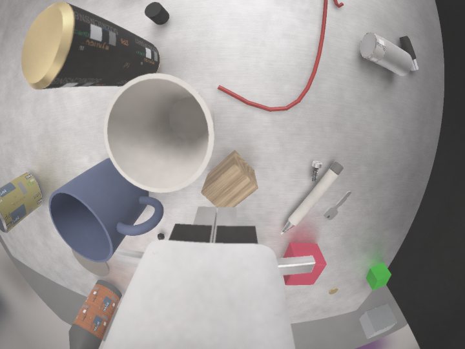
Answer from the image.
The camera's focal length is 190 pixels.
Along the line the hand is pointing, how far ahead of the fingertips does the bolt at (316, 169) lie, in cm?
=> 7.8
How far in front of the end effector tip, along its axis, is the marker, in cm?
=> 7.3
What translation, sideways and vertical only, points the jaws at the bolt at (316, 169), in cm?
=> 10.5 right; 0.3 up
After a 5.6 cm push forward along its pointing axis, is the end effector still shy of the block at (230, 181)? True or false?
=> False.
Is the mug at (106, 205) to your left, gripper-wise? True or false?
=> True.
gripper cam: up or down to line up with the block at (303, 251)?
=> down
Which way must you shift to be aligned with the cup at (159, 132): left or right?
=> left
